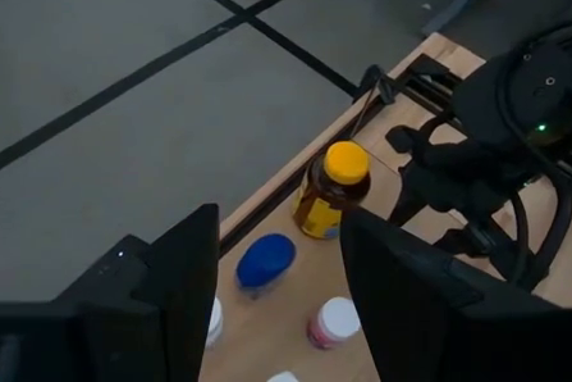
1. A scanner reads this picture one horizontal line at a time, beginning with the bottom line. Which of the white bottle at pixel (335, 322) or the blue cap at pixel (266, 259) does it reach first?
the white bottle
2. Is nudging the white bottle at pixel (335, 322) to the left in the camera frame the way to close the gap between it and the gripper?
yes
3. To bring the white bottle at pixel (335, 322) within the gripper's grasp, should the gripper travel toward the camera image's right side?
yes
